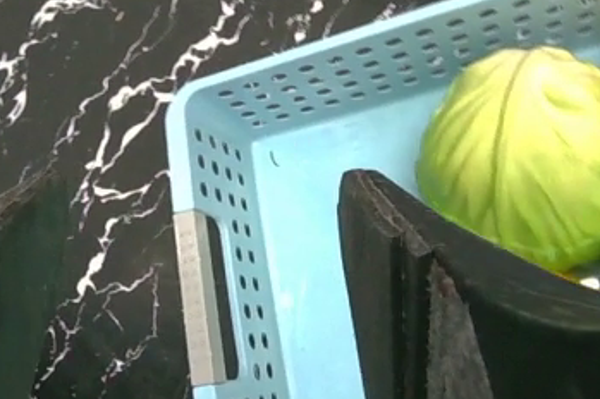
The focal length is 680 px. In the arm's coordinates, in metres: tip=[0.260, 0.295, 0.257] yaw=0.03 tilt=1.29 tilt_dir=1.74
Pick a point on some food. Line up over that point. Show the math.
Food: pixel (538, 159)
Going straight down, the gripper lands at: (406, 290)
Error right in the picture ~ 0.072 m
Error up in the picture ~ 0.038 m
Picture right, in the arm's axes = (cos(yaw), sin(yaw)) = (cos(0.03), sin(0.03)) = (1.000, 0.030)
Picture up, in the arm's axes = (-sin(yaw), cos(yaw)) = (-0.030, 1.000)
Move = error right * picture right + error up * picture up = 0.072 * (1.000, 0.030) + 0.038 * (-0.030, 1.000) = (0.071, 0.040) m
Target = tip + move = (0.260, 0.295) + (0.071, 0.040) = (0.331, 0.335) m
Length of the move = sqrt(0.071**2 + 0.040**2) = 0.081 m
Lined up before moving (within 0.02 m)? 0.081 >= 0.02, so no
